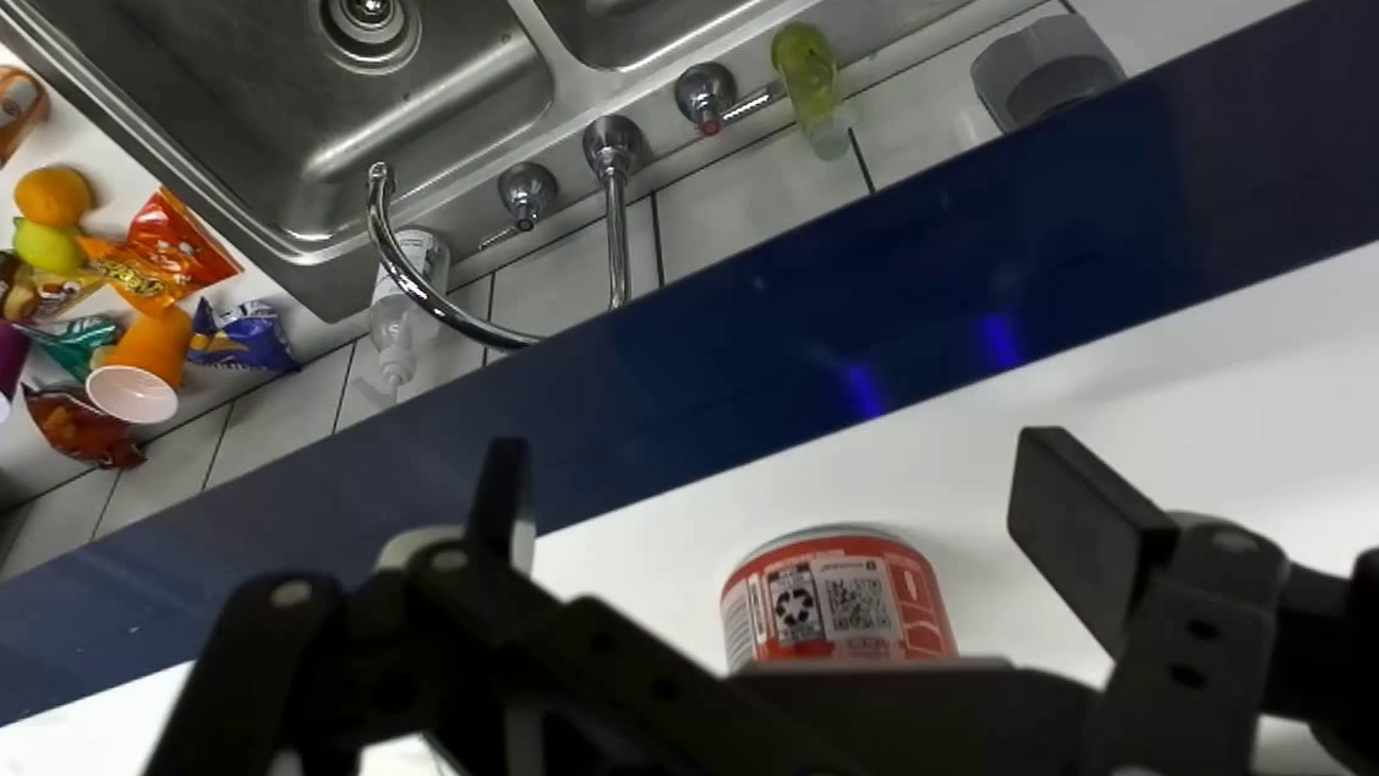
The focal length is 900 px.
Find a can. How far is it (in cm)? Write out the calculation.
Position in the image: (832, 594)
Opposite edges: (721, 600), (939, 588)
Span in pixels = sqrt((939 - 721)**2 + (600 - 588)**2) = 218 px
Real span ~ 5.3 cm
Depth = focal length * real span / span in pixels = 900 * 5.3 / 218 = 21.9 cm
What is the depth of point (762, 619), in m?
0.21
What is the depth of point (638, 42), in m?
0.86
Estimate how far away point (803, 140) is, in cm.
85.4
